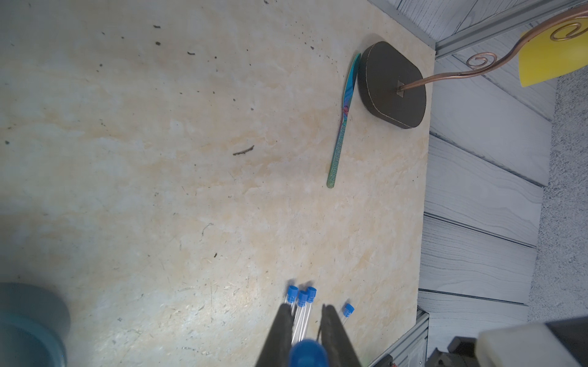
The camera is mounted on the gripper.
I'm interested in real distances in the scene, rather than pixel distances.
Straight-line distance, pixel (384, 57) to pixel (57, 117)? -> About 439 mm, straight-line.
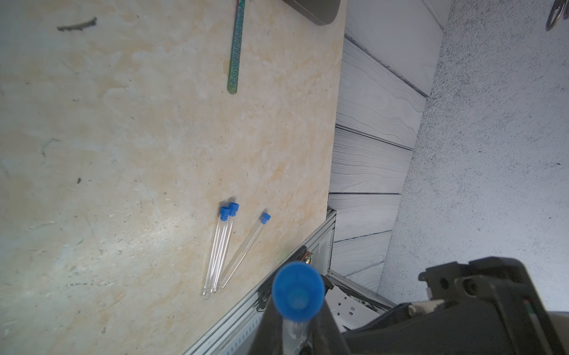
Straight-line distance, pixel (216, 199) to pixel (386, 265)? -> About 671 mm, straight-line.
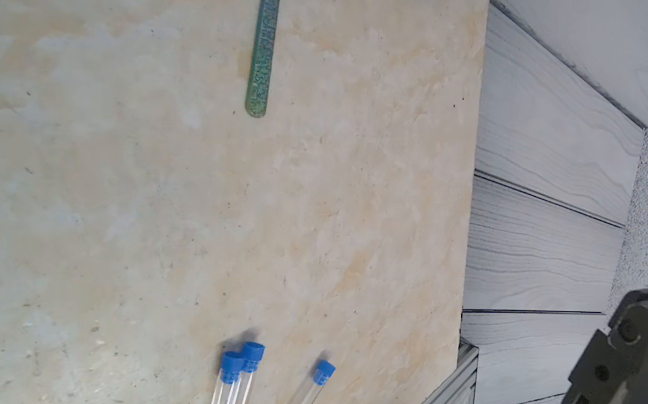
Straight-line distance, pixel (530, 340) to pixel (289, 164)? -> About 534 mm, straight-line.
